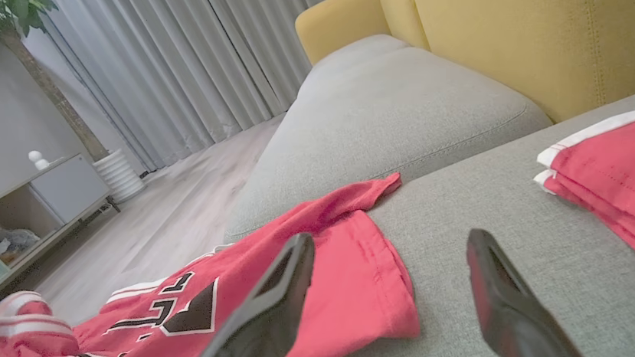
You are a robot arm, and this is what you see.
[INFO] the spot at [367, 73] camera depth: 117.8 cm.
[INFO] camera range to the spot at [567, 232]: 20.3 cm.
[INFO] camera distance the spot at [112, 154] minus the spot at [15, 224]: 66.6 cm.
[INFO] Distance (the spot at [15, 224], the spot at [112, 154]): 84.3 cm.
[INFO] the spot at [613, 264] depth value: 16.9 cm.
[INFO] less depth (the spot at [63, 284] vs the spot at [477, 106]): The spot at [477, 106].
